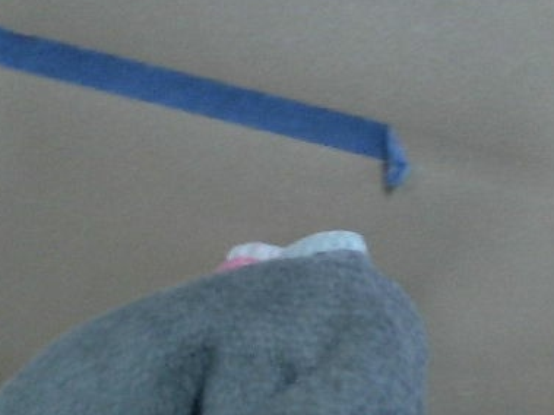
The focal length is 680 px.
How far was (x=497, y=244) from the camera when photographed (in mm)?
190

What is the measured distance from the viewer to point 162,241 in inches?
7.30

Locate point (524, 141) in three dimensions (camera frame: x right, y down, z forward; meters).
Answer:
(0.068, -0.018, 0.188)

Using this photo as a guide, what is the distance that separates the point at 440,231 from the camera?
189 mm

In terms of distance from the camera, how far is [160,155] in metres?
0.183

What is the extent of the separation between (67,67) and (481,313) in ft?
0.434

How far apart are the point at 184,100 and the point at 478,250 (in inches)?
3.60

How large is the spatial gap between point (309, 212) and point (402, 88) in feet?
0.138

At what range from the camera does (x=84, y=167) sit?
0.183 m

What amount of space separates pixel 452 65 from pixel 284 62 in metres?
0.046

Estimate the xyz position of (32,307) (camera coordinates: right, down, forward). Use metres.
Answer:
(-0.067, 0.028, 0.185)

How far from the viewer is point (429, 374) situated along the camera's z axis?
0.193 m

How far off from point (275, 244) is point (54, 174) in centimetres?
6.3

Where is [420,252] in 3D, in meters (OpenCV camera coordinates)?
(0.040, 0.013, 0.189)

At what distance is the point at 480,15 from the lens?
7.26 inches

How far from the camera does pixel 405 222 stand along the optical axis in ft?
0.618

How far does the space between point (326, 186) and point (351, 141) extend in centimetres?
1.4

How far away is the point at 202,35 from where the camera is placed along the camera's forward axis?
0.181 metres
